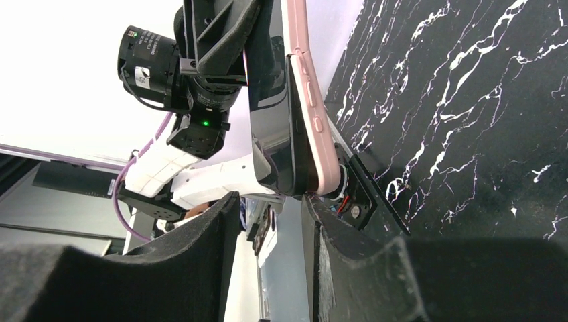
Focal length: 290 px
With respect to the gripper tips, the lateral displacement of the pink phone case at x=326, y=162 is 1.1 inches to the right.
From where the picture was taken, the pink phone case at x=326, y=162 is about 5.2 inches away.
